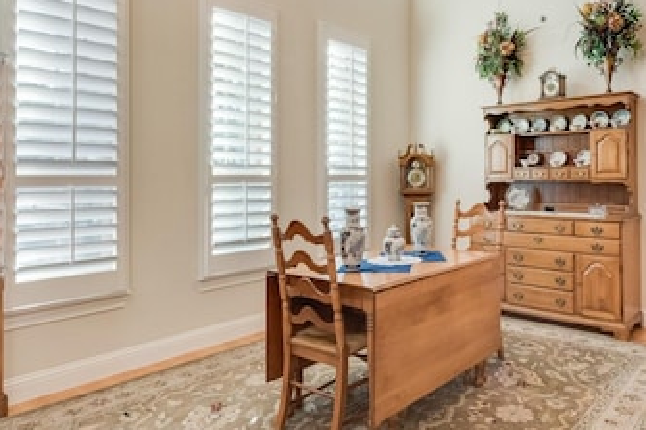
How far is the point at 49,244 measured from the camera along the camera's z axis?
3237mm

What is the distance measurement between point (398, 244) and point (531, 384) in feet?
3.74

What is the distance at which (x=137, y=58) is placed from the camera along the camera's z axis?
11.4ft

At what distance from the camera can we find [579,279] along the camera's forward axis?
372 centimetres

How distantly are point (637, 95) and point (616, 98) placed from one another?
0.77ft

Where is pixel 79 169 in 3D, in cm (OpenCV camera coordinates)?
(-136, -28, 329)

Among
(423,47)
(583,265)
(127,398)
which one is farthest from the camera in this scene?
(423,47)

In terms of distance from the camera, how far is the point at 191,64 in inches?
145

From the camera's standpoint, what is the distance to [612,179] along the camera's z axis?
144 inches

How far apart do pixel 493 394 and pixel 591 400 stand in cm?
53

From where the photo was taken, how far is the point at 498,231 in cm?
337

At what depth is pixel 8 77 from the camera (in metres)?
3.03

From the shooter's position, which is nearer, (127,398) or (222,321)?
(127,398)

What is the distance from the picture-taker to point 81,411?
3000mm

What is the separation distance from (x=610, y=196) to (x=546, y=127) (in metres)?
0.81

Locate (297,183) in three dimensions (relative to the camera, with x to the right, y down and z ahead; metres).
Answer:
(-0.17, -0.28, 4.33)

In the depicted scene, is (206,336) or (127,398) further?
(206,336)

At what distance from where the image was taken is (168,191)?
145 inches

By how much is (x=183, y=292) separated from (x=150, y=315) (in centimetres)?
25

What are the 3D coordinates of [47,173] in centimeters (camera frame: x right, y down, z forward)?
(-148, -25, 319)

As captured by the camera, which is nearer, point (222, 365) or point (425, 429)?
point (425, 429)

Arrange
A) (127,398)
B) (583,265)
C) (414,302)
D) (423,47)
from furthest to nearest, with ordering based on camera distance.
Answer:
(423,47)
(583,265)
(127,398)
(414,302)

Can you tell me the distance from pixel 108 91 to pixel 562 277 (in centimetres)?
344
